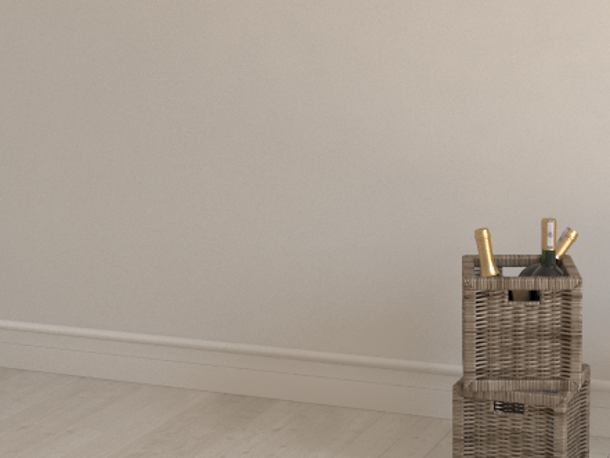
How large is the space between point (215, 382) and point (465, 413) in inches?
42.9

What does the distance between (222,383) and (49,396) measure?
1.69 feet

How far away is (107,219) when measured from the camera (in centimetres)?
387

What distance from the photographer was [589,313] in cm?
325

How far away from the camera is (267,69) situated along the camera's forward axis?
3541 mm

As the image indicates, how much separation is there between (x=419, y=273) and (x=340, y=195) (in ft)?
1.04

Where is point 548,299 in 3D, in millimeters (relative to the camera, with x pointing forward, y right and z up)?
(2810, 565, -165)

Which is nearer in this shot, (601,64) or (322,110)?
(601,64)

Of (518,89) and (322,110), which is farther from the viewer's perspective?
(322,110)

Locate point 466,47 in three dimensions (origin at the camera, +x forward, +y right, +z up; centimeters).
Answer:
(327, 44, 49)

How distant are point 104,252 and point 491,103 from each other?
135 cm

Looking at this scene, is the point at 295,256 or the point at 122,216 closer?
the point at 295,256

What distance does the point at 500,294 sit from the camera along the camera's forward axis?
9.25 feet

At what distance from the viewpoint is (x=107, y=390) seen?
12.6ft

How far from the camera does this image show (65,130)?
3878 millimetres

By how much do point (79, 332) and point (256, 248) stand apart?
2.26 ft

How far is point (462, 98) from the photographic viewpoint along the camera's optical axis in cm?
330

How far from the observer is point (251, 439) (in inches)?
133

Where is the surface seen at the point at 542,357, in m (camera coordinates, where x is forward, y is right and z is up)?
(2.84, 0.56, -0.30)

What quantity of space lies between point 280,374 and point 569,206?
1.02 meters

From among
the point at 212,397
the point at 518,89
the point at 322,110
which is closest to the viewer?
the point at 518,89

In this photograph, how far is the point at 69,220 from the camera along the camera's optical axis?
393 centimetres

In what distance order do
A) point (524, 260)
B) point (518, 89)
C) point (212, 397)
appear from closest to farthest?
point (524, 260) → point (518, 89) → point (212, 397)
